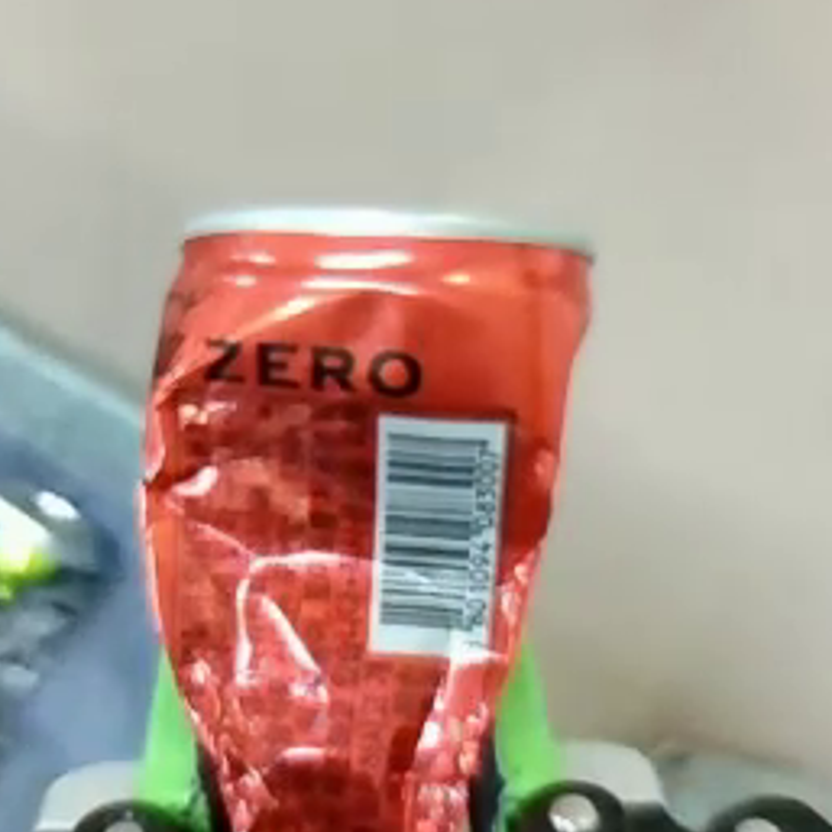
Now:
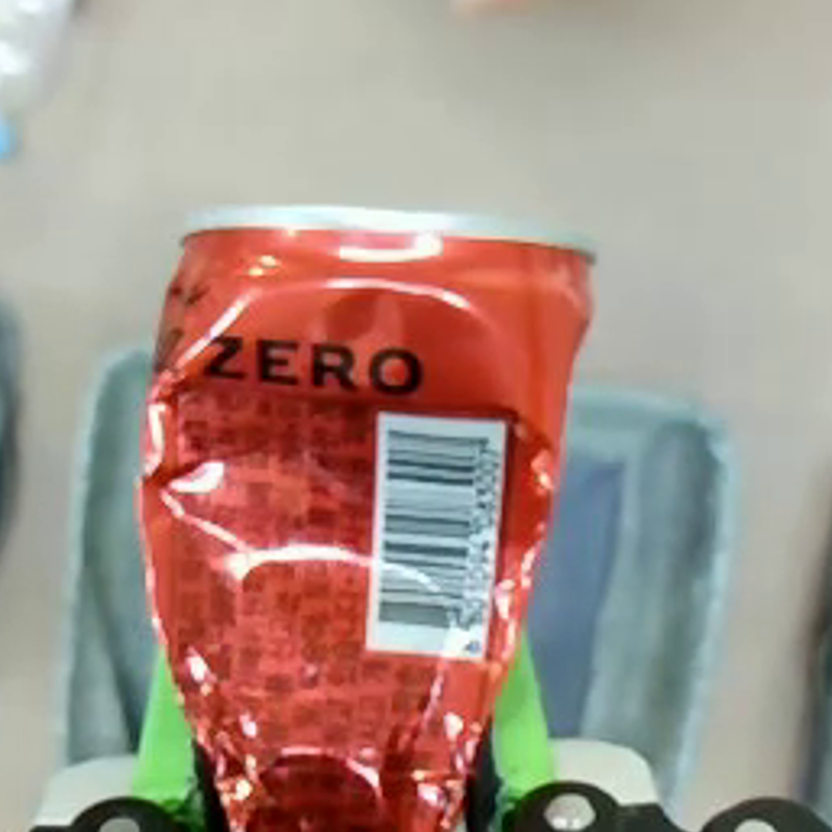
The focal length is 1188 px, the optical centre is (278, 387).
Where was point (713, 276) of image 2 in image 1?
hidden
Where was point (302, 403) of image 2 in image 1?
moved
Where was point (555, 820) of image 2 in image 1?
on the gripper
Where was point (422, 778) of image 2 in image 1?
moved
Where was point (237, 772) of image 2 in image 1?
moved
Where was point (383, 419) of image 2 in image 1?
moved
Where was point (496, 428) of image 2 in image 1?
moved
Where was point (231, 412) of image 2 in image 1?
moved
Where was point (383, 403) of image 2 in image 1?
moved
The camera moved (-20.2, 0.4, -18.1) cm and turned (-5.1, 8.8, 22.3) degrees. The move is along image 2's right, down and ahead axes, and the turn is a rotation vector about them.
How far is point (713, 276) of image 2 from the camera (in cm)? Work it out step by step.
Match in image 1: hidden, so can't triangulate
Estimated depth: about 56.3 cm
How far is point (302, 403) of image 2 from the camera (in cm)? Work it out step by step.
Match in image 1: it moved, so can't triangulate
Estimated depth: about 11.3 cm
